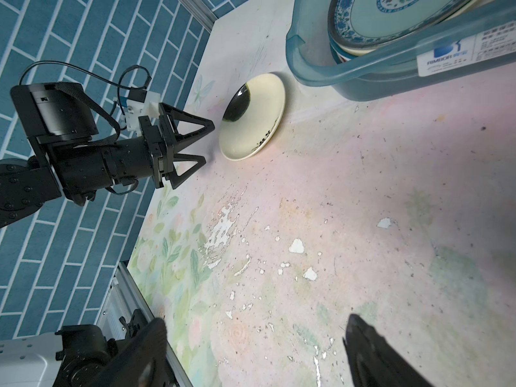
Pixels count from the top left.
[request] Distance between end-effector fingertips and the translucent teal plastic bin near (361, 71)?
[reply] The gap from the gripper tips to the translucent teal plastic bin is around 0.205 m.
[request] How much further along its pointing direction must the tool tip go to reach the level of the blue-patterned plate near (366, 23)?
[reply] Measured along the approach axis, the fingertips are short of the blue-patterned plate near (366, 23) by 0.220 m.
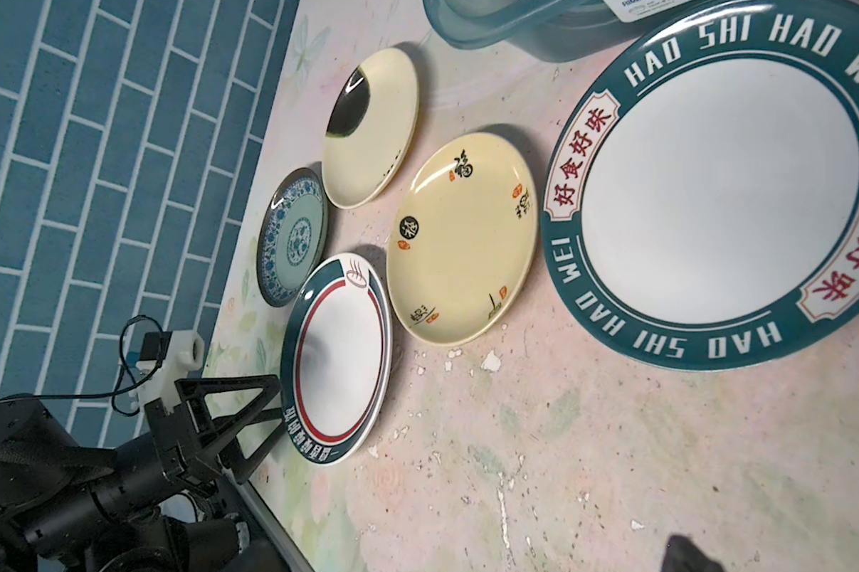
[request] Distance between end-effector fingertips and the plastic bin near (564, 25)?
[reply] The gap from the gripper tips to the plastic bin is around 0.273 m.
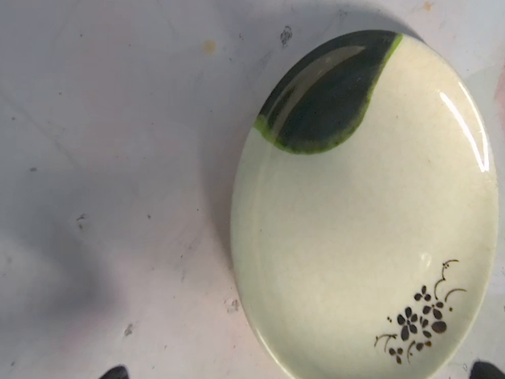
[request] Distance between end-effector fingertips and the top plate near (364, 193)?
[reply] The gap from the gripper tips to the top plate is around 0.088 m.
